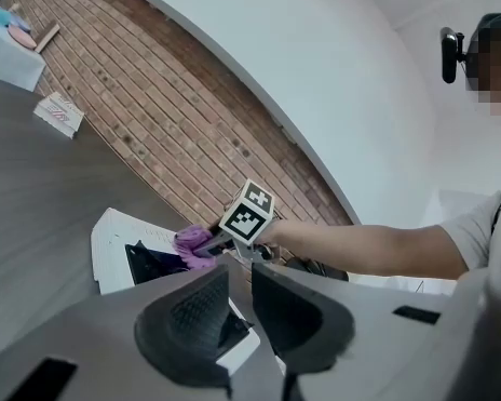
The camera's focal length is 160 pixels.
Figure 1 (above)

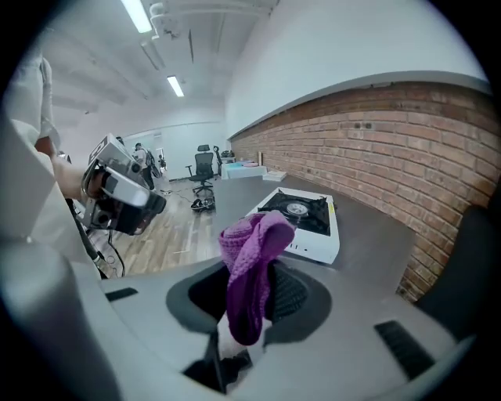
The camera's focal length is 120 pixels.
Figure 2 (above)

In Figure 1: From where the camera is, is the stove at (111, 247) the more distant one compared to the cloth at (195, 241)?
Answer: no
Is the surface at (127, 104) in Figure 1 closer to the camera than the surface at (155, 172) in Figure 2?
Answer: yes
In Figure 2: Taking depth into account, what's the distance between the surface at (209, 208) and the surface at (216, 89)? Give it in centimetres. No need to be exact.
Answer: 410 centimeters
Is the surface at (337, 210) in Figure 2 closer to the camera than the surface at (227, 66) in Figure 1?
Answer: yes
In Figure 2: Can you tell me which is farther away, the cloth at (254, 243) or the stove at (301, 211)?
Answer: the stove
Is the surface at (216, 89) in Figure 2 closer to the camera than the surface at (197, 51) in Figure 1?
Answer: no
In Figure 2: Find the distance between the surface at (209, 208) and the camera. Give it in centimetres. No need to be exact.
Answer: 214 centimeters
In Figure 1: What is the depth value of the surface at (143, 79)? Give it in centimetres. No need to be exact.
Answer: 57 centimeters
